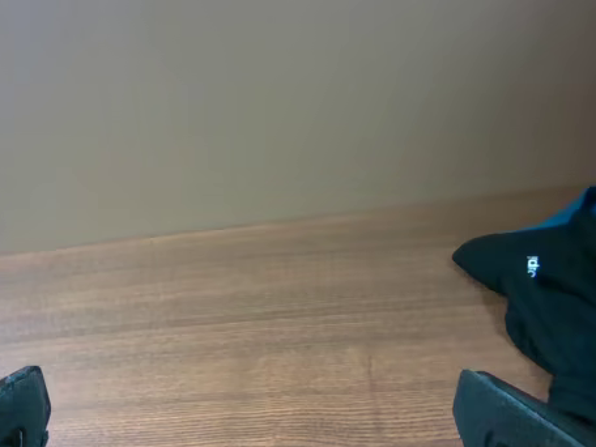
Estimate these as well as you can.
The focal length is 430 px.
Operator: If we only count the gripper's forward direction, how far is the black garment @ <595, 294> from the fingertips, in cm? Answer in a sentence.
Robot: Looking down the gripper's axis, the fingertips are behind the black garment @ <595, 294> by 22 centimeters.
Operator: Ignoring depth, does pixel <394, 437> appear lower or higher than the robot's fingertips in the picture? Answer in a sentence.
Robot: Pixel <394, 437> is lower in the picture.
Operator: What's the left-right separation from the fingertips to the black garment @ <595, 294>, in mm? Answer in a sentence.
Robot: To line the gripper up with the black garment @ <595, 294>, it needs to move 271 millimeters to the right.
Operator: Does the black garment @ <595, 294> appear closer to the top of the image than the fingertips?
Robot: Yes.
